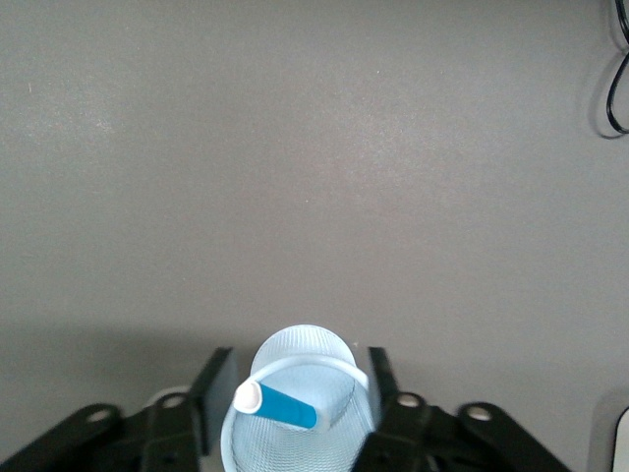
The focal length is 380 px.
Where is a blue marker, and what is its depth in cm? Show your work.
Pixel: (280, 405)
Edges: (273, 419), (279, 392)
Apparent span = sqrt((279 - 273)**2 + (419 - 392)**2) = 28 px
Physical span ~ 1.3 cm
Depth = focal length * physical span / apparent span = 380 * 1.3 / 28 = 17.6 cm
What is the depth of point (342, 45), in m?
0.296
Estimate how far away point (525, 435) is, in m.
0.098
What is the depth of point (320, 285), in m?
0.293
